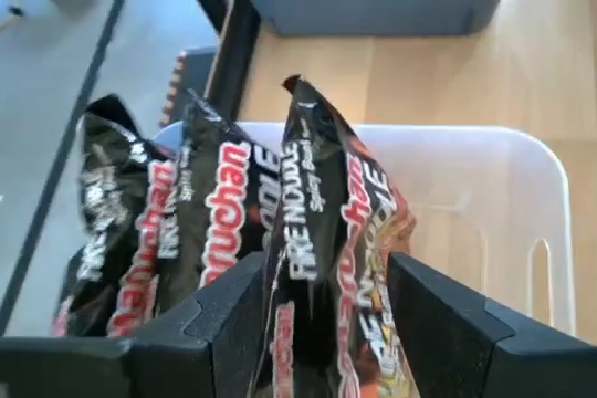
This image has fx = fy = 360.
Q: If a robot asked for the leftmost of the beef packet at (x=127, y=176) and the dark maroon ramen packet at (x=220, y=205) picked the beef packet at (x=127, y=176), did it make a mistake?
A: No.
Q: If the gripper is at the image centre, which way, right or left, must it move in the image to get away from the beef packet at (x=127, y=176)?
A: Right.
